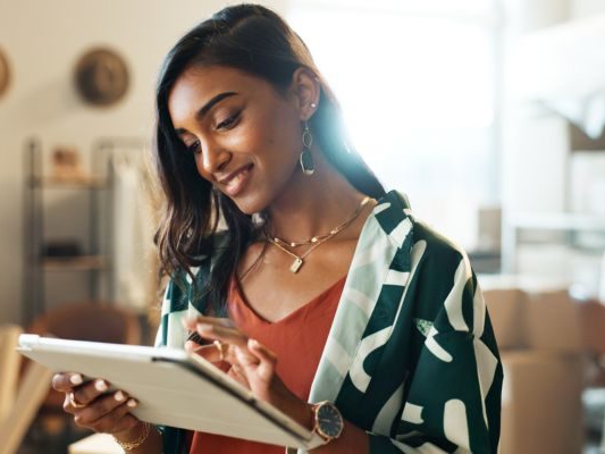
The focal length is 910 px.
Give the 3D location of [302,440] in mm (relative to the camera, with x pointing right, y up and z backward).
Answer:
(0, -263, -1114)

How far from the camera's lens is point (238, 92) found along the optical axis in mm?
1365

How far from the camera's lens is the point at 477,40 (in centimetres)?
779

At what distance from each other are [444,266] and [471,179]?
6.69 metres

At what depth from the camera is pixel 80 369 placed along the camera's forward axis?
118 centimetres

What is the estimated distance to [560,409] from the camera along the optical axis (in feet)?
13.2

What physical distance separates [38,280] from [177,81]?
5017 mm

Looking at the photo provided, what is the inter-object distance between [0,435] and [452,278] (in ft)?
9.37

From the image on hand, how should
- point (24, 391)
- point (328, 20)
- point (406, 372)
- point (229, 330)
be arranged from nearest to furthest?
point (229, 330) < point (406, 372) < point (24, 391) < point (328, 20)

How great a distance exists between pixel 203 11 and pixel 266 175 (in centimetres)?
549

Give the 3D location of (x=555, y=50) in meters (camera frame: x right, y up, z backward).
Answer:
(1.34, 0.93, -4.80)

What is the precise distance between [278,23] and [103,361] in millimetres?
660

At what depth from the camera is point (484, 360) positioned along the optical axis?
51.1 inches

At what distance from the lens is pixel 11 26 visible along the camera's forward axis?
6017mm

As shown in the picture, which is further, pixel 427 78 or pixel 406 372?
pixel 427 78

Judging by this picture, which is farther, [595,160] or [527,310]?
[595,160]

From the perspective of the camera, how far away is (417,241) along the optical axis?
4.48ft

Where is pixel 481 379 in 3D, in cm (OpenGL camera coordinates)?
(25, -22, -129)

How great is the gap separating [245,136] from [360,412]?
442mm

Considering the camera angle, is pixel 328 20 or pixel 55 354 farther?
pixel 328 20

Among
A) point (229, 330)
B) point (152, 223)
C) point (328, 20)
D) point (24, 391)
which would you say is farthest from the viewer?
point (328, 20)

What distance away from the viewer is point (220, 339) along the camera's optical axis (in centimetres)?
111

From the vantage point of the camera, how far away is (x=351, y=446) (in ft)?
4.06
